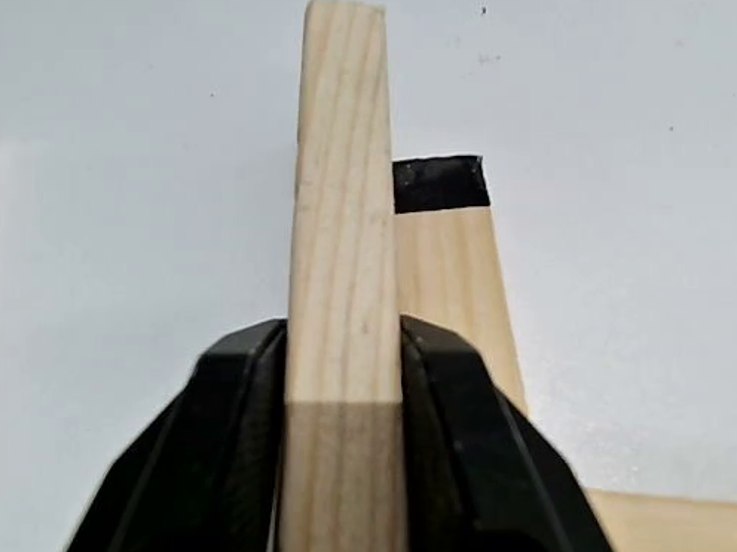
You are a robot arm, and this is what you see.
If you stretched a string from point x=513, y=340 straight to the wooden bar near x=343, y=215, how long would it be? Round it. ~5 cm
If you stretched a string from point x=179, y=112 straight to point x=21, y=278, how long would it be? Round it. ~7 cm
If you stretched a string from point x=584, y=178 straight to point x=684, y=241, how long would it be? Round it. ~3 cm
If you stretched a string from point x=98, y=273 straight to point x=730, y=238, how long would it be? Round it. ~17 cm
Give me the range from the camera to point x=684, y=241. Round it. ~12 cm
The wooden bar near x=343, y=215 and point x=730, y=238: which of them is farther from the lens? point x=730, y=238
